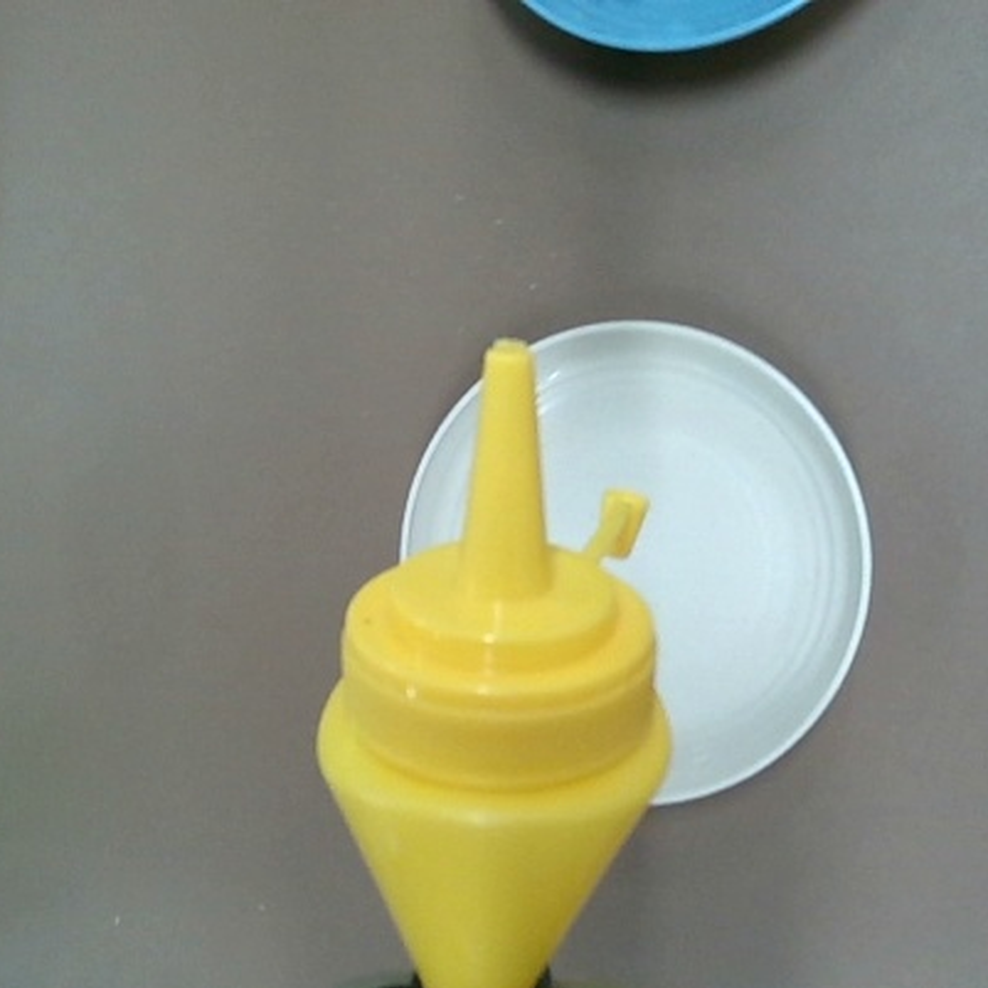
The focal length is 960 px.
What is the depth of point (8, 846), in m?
0.543
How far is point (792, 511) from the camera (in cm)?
38.3
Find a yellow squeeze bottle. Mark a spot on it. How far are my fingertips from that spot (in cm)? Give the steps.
Where the fingertips would meet: pixel (500, 942), depth ~ 16.4 cm
Yellow squeeze bottle: pixel (494, 745), depth ~ 10.8 cm
Forward = object depth - fingertip depth = 10.8 - 16.4 = -5.6 cm
Right of the fingertips ~ 0.3 cm
Down from the fingertips ~ -4.3 cm
Total distance = sqrt(forward**2 + right**2 + down**2) = sqrt((-5.6)**2 + 0.3**2 + (-4.3)**2) = 7.1 cm
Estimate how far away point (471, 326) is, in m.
0.426
